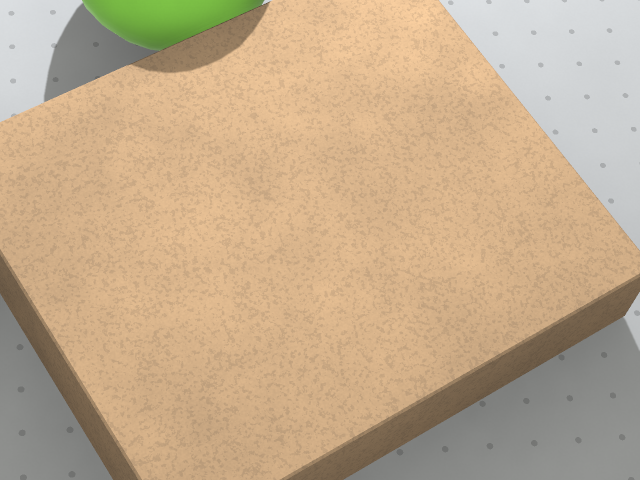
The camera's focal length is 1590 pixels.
The estimated distance from the surface at (415, 186) to the surface at (437, 114) is 3 centimetres.
The photo places the surface at (437, 114) at a depth of 54 centimetres.
The surface at (390, 215) appears at a camera distance of 52 centimetres.
Straight-line distance, the surface at (219, 173) to the surface at (390, 215): 6 centimetres.
